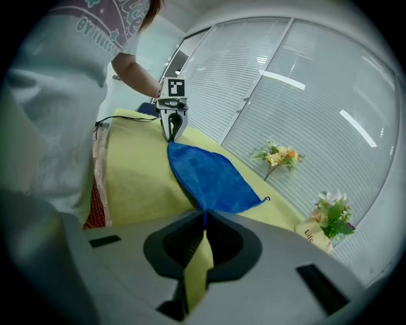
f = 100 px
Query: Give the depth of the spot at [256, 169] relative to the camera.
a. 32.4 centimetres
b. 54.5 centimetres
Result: b. 54.5 centimetres
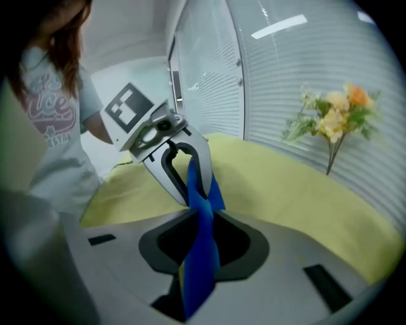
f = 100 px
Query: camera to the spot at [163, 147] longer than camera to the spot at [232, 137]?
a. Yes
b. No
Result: b. No
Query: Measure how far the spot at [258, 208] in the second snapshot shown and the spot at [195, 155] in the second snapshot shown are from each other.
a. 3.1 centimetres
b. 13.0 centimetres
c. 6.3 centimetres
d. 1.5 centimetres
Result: b. 13.0 centimetres
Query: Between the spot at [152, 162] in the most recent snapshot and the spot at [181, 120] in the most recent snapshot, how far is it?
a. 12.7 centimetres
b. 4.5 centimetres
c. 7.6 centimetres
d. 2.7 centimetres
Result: c. 7.6 centimetres
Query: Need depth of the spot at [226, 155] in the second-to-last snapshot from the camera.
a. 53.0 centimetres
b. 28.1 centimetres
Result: a. 53.0 centimetres
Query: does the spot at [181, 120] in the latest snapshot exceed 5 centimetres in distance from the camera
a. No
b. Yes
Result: b. Yes
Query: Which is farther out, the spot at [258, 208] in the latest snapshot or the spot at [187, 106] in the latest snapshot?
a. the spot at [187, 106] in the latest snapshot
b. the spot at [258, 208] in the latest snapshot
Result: a. the spot at [187, 106] in the latest snapshot
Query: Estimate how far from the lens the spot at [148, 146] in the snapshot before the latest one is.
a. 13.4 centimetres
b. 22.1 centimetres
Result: b. 22.1 centimetres
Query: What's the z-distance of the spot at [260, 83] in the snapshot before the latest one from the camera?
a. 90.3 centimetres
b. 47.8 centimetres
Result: b. 47.8 centimetres
